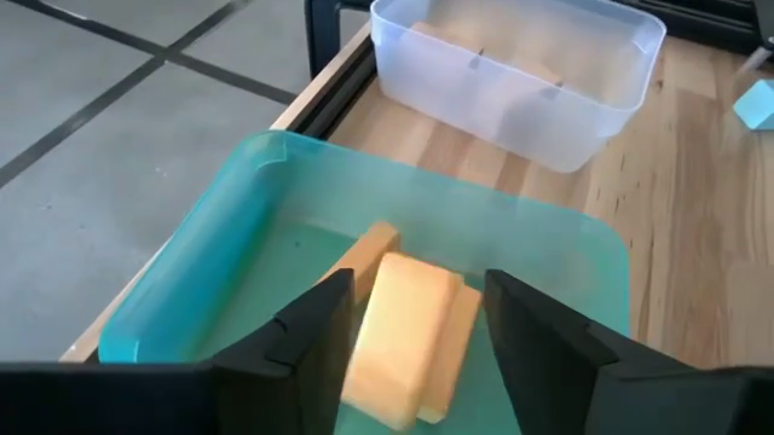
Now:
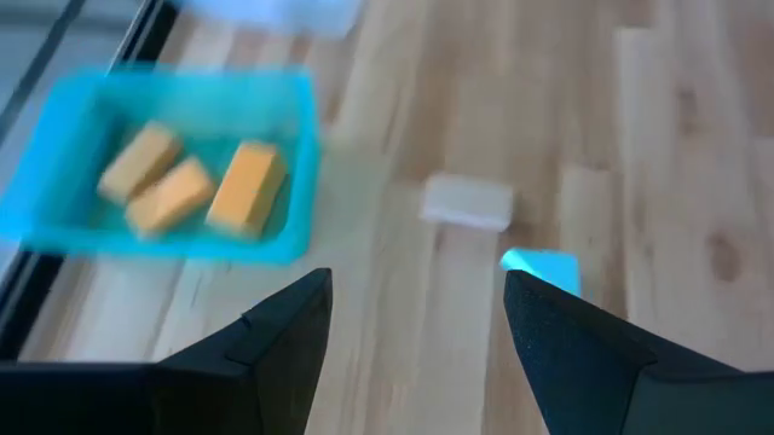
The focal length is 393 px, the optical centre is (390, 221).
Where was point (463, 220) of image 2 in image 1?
out of view
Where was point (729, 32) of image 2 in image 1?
out of view
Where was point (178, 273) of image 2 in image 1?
out of view
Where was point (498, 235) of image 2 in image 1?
out of view
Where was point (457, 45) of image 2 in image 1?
[722, 223]
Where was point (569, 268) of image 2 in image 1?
out of view
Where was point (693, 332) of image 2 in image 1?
out of view
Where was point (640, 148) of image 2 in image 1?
out of view
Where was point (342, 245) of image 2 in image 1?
out of view
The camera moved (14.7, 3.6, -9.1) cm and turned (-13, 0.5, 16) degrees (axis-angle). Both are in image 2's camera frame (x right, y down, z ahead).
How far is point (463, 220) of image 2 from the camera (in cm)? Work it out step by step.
Match in image 1: out of view, so can't triangulate
Depth by eye ≈ 28.4 cm
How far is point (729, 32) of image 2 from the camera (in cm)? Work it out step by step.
Match in image 1: out of view, so can't triangulate
Depth by eye ≈ 32.9 cm
